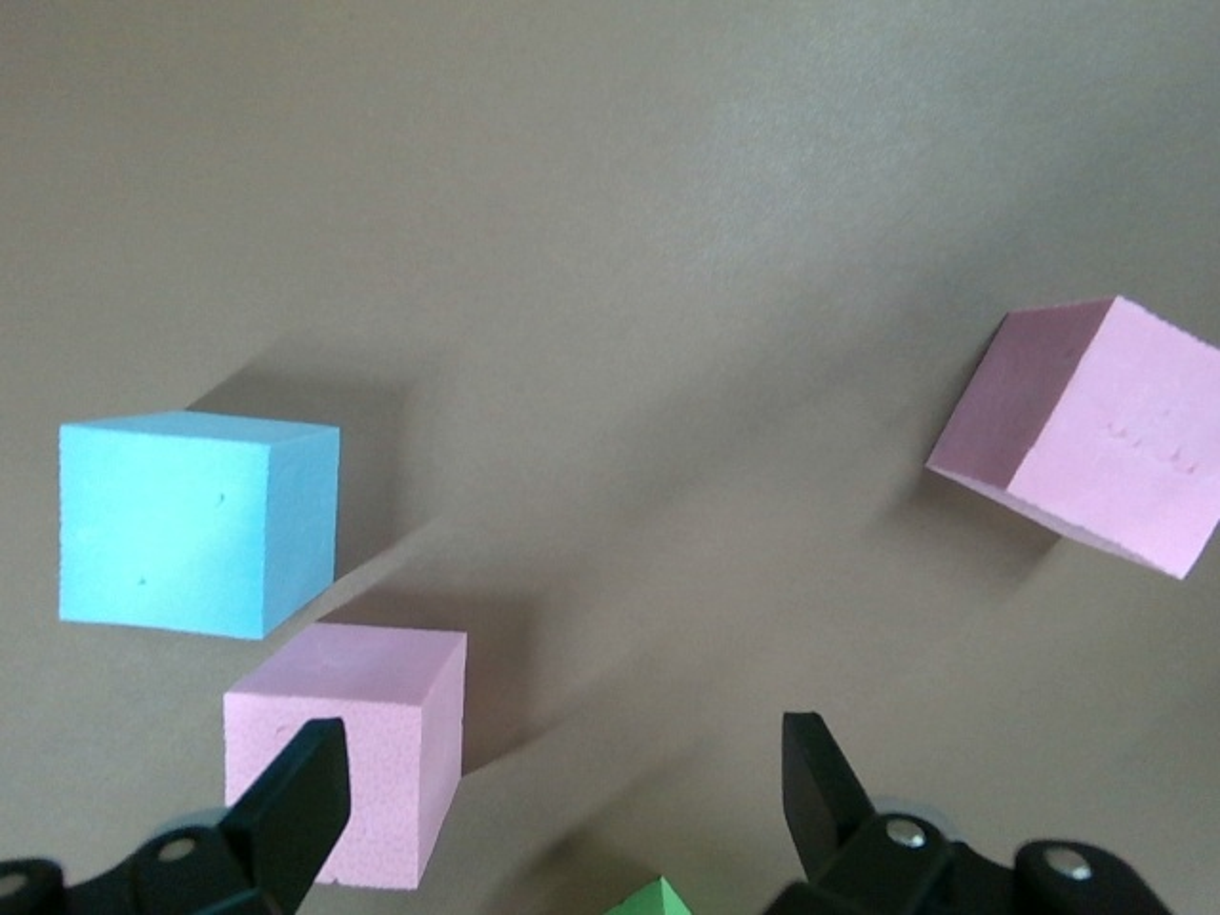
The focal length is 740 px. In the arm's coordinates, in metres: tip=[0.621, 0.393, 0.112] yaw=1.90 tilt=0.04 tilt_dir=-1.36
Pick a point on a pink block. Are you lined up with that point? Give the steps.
Pink block: at (1087, 418)
Spot straight below the gripper: (595, 586)
Offset right in the picture ≈ 0.146 m
Offset up in the picture ≈ 0.064 m
Picture right, in the arm's axes = (cos(yaw), sin(yaw)) = (cos(1.90), sin(1.90)) = (-0.323, 0.946)
Picture up, in the arm's axes = (-sin(yaw), cos(yaw)) = (-0.946, -0.323)
Move = offset right × picture right + offset up × picture up = 0.146 × (-0.323, 0.946) + 0.064 × (-0.946, -0.323) = (-0.108, 0.117) m
Target = tip + move = (0.621, 0.393) + (-0.108, 0.117) = (0.513, 0.510) m
Distance to move = √((-0.108)² + 0.117²) = 0.159 m
Lined up (within 0.02 m)? 0.159 ≥ 0.02, so no
